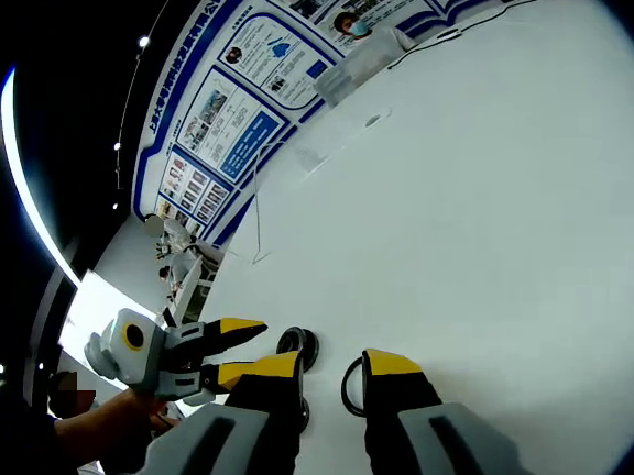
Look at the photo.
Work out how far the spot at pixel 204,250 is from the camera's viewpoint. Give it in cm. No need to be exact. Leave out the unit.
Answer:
215
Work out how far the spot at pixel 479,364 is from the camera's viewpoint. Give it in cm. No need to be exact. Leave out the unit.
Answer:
9
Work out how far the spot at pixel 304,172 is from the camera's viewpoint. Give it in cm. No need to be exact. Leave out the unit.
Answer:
59
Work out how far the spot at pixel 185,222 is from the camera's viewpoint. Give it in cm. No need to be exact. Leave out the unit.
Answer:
352
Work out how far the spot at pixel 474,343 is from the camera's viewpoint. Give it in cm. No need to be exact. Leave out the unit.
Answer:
9
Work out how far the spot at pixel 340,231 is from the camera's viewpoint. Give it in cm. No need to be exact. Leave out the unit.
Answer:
28
